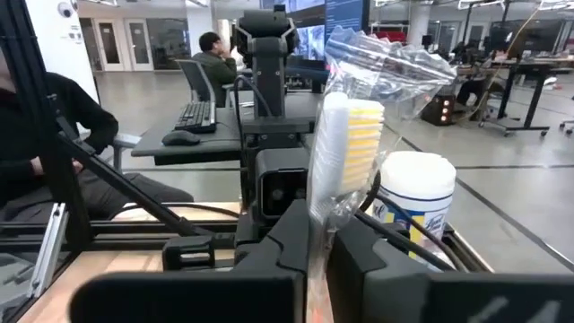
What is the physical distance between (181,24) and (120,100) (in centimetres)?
172.2

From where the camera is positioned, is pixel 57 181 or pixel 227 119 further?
pixel 227 119

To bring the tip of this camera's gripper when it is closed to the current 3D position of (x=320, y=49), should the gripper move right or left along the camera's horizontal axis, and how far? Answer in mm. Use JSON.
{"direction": "right", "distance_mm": 100}

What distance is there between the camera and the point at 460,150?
3.73m

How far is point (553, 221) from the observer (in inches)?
88.72

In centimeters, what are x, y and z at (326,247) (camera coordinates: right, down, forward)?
(1.2, 2.5, 8.5)

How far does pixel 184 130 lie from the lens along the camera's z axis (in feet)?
3.23

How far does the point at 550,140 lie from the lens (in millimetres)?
4135

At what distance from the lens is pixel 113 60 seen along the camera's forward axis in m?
5.08

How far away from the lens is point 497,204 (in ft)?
8.19

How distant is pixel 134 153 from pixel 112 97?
4.30 m

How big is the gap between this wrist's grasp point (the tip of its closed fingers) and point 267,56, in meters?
0.30

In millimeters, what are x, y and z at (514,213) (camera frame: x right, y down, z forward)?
(1868, 416, 2362)

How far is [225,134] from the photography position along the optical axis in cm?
106.2

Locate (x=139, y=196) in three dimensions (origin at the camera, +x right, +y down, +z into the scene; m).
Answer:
(-0.270, 0.063, 0.529)

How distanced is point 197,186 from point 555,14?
5.11m

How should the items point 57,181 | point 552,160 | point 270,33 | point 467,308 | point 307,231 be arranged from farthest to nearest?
1. point 552,160
2. point 57,181
3. point 270,33
4. point 307,231
5. point 467,308

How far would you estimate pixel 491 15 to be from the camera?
4.49 metres

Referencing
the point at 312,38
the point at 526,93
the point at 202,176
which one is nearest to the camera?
the point at 312,38

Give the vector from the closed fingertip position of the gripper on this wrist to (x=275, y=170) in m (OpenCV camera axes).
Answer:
(-0.019, -0.012, 0.105)

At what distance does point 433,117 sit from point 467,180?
2053mm

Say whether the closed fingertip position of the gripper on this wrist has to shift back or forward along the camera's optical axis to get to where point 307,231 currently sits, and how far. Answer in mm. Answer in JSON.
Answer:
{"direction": "back", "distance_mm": 31}

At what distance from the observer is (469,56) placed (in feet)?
15.17

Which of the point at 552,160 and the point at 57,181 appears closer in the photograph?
the point at 57,181

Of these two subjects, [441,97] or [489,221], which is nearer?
[489,221]

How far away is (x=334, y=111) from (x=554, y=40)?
561.8cm

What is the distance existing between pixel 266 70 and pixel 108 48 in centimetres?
585.0
